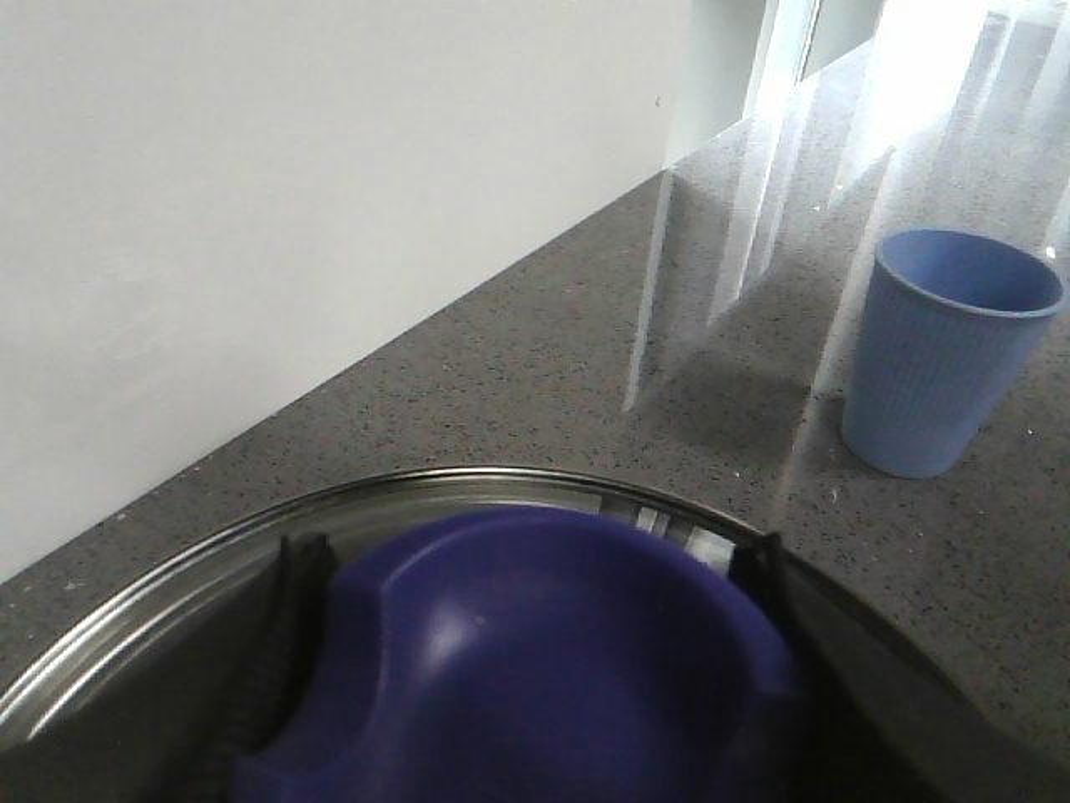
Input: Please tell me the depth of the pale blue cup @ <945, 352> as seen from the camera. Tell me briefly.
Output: The camera sees the pale blue cup @ <945, 352> at a depth of 36.3 cm.
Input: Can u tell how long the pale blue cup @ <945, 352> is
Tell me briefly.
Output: Physically, the pale blue cup @ <945, 352> is about 11.9 cm in length.
